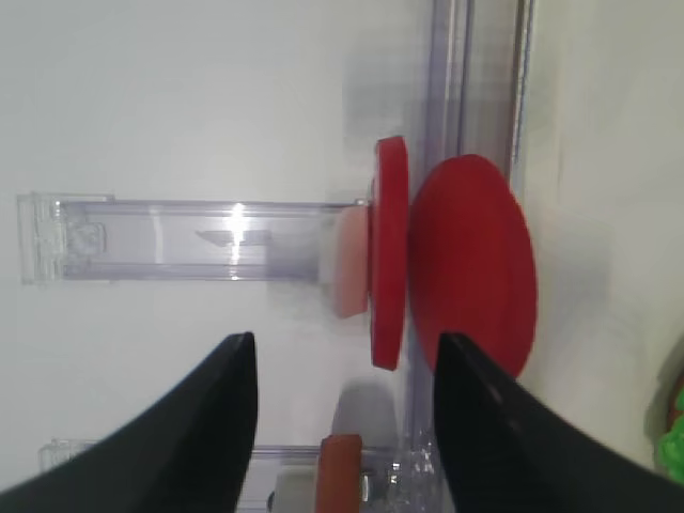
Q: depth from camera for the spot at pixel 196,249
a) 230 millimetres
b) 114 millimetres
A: a) 230 millimetres
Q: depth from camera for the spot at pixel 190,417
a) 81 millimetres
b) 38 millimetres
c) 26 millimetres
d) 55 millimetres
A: a) 81 millimetres
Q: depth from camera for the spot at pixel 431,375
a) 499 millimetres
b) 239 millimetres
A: b) 239 millimetres
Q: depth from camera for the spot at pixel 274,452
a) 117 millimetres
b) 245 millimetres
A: b) 245 millimetres
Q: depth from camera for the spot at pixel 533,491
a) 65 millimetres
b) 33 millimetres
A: a) 65 millimetres
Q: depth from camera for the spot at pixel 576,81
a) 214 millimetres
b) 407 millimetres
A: a) 214 millimetres
